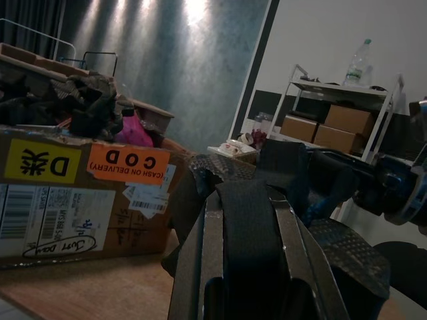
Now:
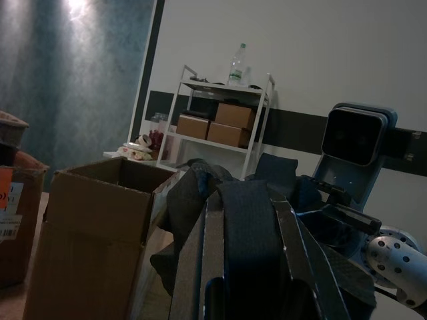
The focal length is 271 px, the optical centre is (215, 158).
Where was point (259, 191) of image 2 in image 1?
on the gripper
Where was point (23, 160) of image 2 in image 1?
[170, 146]
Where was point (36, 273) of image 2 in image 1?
hidden
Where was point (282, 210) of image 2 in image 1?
on the gripper
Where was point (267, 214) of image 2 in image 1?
on the gripper
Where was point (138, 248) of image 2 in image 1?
hidden
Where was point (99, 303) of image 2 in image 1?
hidden
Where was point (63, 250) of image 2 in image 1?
hidden
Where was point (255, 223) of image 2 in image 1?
on the gripper
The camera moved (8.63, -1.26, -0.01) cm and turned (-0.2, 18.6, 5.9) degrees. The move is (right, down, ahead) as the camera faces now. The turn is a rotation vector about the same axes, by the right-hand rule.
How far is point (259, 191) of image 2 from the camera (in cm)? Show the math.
Same point in image 1: it moves with the camera, so can't triangulate
Depth by eye ~ 9.1 cm
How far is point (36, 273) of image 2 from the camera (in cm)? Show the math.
Same point in image 1: hidden, so can't triangulate
Depth by eye ~ 30.7 cm
